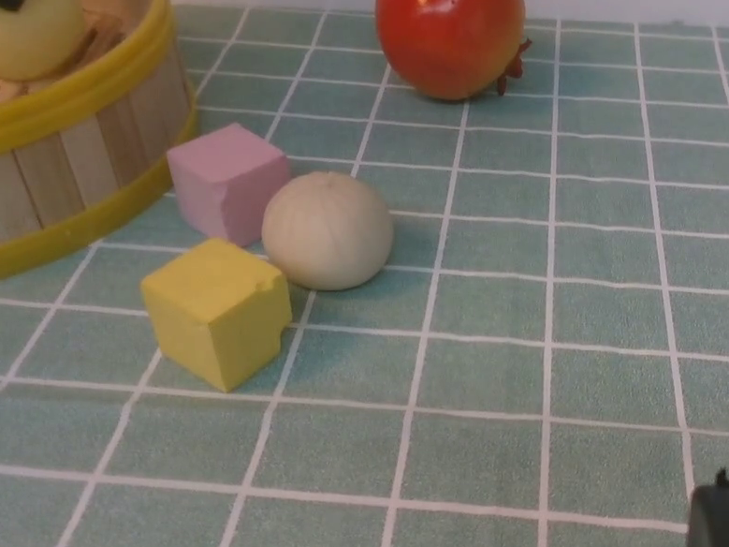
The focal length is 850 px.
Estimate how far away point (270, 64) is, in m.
0.495
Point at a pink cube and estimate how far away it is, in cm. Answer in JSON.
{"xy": [229, 170], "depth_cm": 35.0}
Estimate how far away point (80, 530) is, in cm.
26.5
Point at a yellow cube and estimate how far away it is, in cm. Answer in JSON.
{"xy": [217, 293], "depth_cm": 29.3}
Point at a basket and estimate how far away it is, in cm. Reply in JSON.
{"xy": [13, 167], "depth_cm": 33.0}
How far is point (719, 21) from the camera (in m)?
0.548
